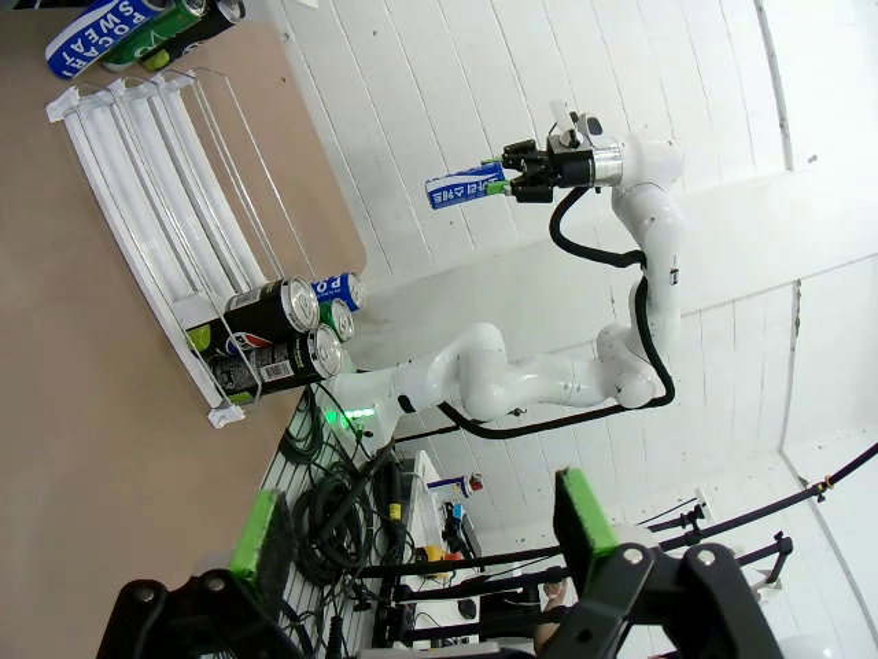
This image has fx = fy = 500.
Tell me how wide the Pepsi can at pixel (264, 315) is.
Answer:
5.4 cm
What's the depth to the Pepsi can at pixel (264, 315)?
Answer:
43.9 cm
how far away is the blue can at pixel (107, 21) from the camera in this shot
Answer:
30.5 cm
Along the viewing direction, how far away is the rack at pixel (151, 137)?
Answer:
46.8 cm
